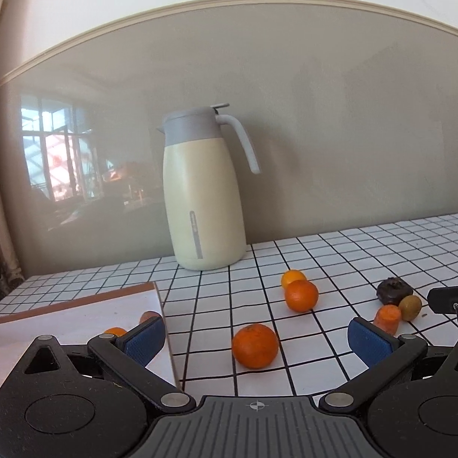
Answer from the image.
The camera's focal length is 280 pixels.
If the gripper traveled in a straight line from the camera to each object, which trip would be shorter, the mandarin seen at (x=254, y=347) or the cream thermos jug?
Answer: the mandarin
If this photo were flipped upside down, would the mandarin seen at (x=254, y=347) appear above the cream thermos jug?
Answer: yes
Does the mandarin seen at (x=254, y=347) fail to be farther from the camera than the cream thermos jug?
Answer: yes
